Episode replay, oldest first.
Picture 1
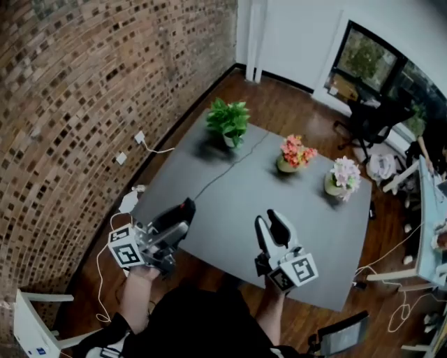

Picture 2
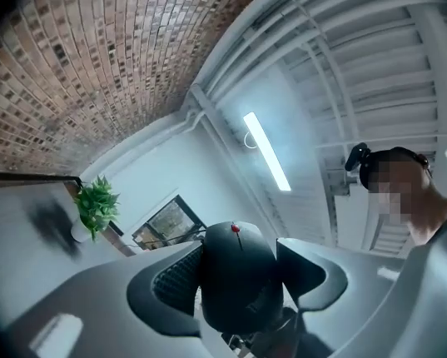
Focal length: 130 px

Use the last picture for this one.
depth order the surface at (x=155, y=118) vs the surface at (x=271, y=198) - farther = The surface at (x=271, y=198)
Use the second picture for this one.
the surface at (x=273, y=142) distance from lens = 1.97 m
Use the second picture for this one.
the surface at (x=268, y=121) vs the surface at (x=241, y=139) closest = The surface at (x=268, y=121)
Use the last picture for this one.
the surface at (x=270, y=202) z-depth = 2.91 m
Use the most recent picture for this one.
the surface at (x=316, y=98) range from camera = 1.13 m
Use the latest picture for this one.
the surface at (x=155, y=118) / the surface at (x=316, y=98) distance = 2.53 m
